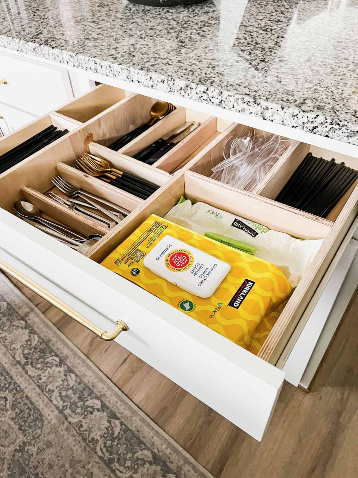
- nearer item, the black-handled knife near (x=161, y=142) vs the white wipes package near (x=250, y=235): the white wipes package
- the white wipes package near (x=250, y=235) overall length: 24 cm
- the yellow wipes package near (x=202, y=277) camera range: 67 cm
